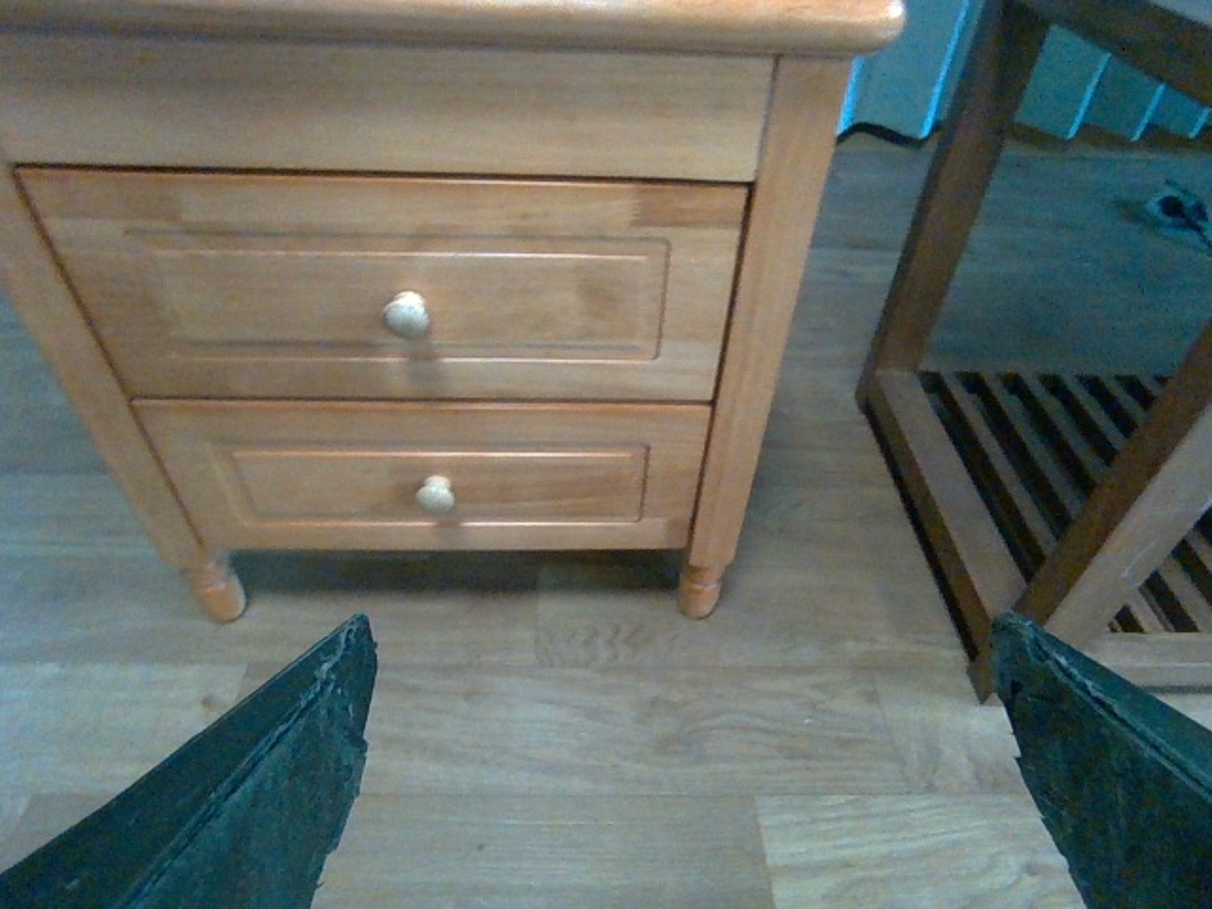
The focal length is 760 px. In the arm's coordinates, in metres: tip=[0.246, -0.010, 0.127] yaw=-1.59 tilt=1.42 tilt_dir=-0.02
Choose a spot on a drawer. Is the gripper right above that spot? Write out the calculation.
Drawer: at (224, 285)
Spot straight below the gripper: below the picture
Gap right in the picture ≈ -0.219 m
Gap up in the picture ≈ 0.318 m
Picture right, in the arm's axes = (cos(yaw), sin(yaw)) = (cos(-1.59), sin(-1.59)) = (-0.019, -1.000)
Picture up, in the arm's axes = (-sin(yaw), cos(yaw)) = (1.000, -0.019)
Move = gap right · picture right + gap up · picture up = -0.219 · (-0.019, -1.000) + 0.318 · (1.000, -0.019) = (0.322, 0.213) m
New position = tip + move = (0.246, -0.010) + (0.322, 0.213) = (0.568, 0.203) m
Length of the move = √(0.322² + 0.213²) = 0.386 m
Lined up (within 0.02 m)? 0.386 ≥ 0.02, so no
